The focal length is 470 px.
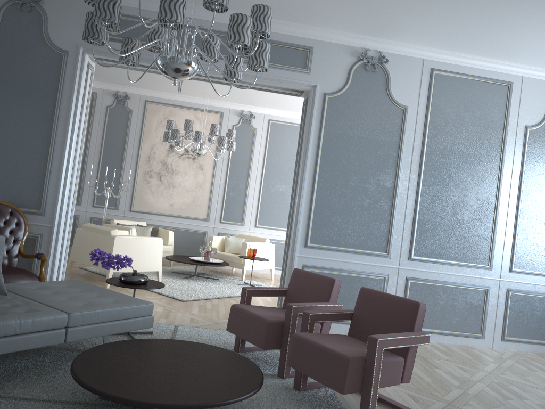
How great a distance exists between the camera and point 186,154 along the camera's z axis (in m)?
7.81

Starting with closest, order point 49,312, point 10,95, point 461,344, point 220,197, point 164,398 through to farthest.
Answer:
1. point 164,398
2. point 49,312
3. point 10,95
4. point 461,344
5. point 220,197

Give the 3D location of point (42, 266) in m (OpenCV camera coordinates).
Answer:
(-1.78, 0.55, 3.67)

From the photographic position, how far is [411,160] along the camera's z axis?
4473mm

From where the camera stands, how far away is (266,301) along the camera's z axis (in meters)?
5.44

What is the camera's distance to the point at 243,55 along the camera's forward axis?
2.82m

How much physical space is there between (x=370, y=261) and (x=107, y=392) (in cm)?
300

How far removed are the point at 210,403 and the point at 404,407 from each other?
1.31 meters

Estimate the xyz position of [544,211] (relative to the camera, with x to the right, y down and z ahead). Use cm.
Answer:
(267, 15, 463)

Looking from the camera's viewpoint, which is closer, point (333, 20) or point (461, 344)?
point (333, 20)

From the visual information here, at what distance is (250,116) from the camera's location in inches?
313

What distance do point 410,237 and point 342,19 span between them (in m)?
2.07

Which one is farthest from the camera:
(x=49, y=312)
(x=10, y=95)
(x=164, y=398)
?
(x=10, y=95)

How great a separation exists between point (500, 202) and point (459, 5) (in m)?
1.98

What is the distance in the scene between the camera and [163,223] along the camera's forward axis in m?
7.74

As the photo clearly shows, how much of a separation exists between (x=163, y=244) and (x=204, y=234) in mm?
846

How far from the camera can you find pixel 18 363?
8.55 ft

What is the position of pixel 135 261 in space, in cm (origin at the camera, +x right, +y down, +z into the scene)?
(-154, 73, 530)

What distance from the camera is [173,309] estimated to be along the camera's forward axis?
444cm

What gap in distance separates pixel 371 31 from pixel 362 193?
146 cm

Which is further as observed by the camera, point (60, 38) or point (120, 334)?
point (60, 38)

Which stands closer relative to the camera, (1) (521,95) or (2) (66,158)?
(2) (66,158)

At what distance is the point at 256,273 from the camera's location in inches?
303
